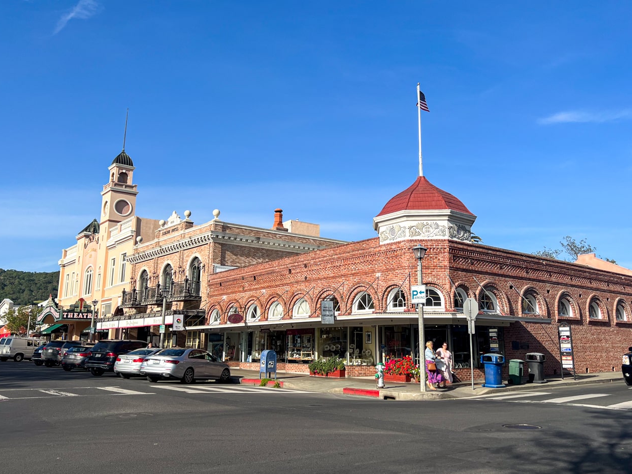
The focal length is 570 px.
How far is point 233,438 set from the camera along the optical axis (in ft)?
28.1

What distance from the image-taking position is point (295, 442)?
825cm

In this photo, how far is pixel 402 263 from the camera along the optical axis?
77.0 feet

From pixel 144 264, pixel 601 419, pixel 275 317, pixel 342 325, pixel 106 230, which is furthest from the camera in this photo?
pixel 106 230

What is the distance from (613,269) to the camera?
36.1 meters

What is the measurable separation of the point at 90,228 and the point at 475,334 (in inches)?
2028

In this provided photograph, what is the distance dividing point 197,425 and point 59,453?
2719mm

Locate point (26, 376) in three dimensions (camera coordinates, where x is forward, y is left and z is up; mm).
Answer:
(23271, 11521, -5561)

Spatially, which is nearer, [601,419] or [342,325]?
[601,419]

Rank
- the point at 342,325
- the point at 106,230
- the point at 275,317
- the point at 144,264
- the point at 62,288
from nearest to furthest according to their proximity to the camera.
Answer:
the point at 342,325
the point at 275,317
the point at 144,264
the point at 106,230
the point at 62,288

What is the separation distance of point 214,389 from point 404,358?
7.64 m

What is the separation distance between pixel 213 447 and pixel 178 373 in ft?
43.5

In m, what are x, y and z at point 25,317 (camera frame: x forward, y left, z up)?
(74.95, 37.23, -10.27)

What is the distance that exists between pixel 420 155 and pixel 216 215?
15.7m

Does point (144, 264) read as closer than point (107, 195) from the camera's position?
Yes

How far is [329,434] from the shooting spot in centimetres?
896

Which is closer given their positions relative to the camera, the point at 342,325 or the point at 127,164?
the point at 342,325

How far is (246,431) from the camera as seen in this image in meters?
9.26

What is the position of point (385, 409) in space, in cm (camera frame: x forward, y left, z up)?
(1286, -156, -388)

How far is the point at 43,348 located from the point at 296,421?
26.8 metres

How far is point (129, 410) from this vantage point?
39.8 ft

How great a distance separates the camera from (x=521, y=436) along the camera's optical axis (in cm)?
859

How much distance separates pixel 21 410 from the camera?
479 inches
